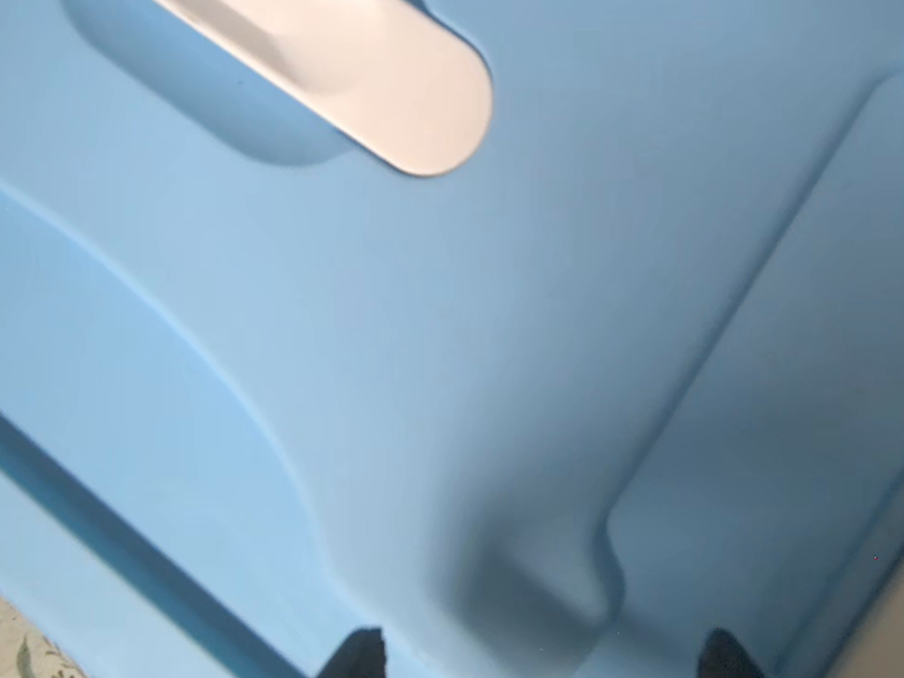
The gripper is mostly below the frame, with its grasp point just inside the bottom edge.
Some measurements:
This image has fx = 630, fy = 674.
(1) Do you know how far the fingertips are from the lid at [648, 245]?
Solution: 64mm
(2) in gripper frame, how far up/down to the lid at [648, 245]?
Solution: 48mm up
